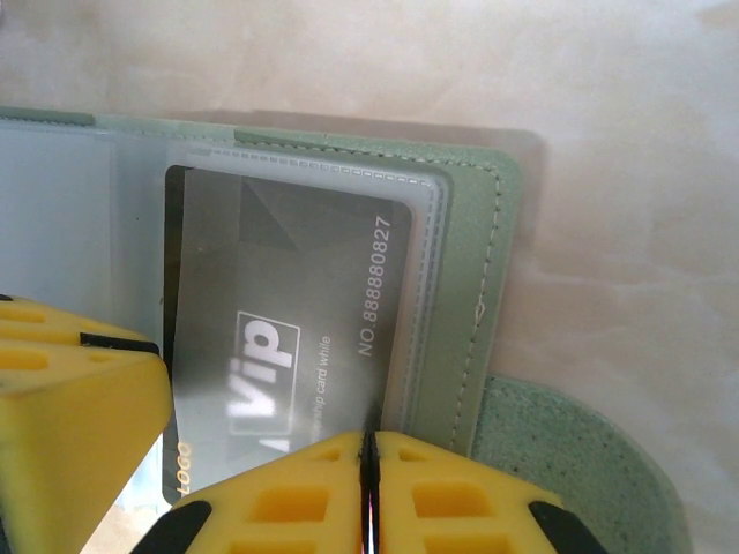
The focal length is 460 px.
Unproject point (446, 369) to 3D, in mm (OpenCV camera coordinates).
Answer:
(14, 17, 86)

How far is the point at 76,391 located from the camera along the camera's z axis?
0.072 meters

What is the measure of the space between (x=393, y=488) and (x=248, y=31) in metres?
0.092

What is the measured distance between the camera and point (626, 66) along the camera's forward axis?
7.2cm

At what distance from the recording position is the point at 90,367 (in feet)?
0.258

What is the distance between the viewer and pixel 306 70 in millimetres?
91

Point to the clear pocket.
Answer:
(426, 290)

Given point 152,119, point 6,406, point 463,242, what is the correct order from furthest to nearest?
1. point 152,119
2. point 463,242
3. point 6,406

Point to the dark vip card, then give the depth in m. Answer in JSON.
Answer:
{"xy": [290, 290], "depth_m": 0.093}

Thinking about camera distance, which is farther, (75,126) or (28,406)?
(75,126)

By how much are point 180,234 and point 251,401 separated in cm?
4.0

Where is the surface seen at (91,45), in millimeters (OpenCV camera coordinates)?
(-68, -58, 110)

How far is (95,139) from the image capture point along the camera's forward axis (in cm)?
11.0

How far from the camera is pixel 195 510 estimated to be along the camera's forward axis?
2.41 inches

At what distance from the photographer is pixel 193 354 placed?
103 millimetres

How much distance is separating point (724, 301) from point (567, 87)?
0.043m

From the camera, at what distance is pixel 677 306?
0.075 metres

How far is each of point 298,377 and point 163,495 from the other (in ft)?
0.187

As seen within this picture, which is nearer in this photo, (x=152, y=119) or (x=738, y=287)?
(x=738, y=287)
